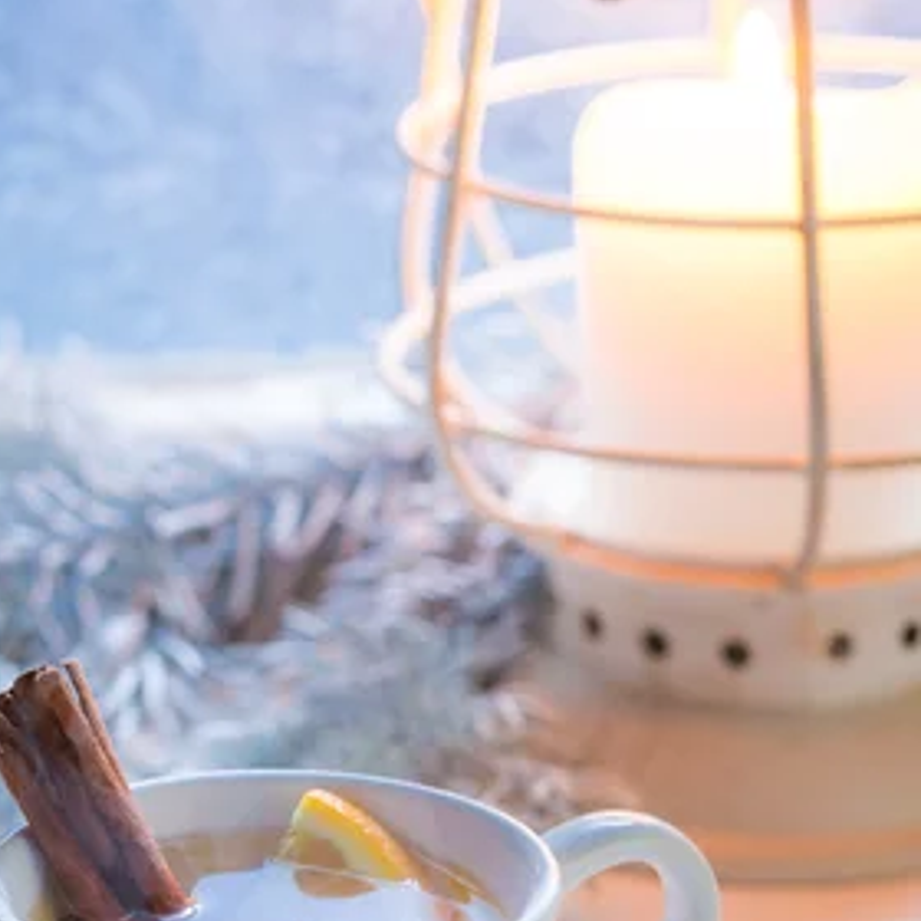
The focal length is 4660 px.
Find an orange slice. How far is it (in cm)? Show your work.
Location: (343, 840)
Edges: (294, 817), (416, 873)
Span in the image = sqrt((416 - 294)**2 + (873 - 817)**2) = 134 px
True span ~ 2.4 cm
Depth = focal length * true span / span in the image = 4660 * 2.4 / 134 = 83.5 cm
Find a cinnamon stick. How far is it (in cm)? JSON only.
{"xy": [83, 807], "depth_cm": 83.0}
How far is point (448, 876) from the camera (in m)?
0.84
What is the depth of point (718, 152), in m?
1.03
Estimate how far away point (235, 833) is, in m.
0.86
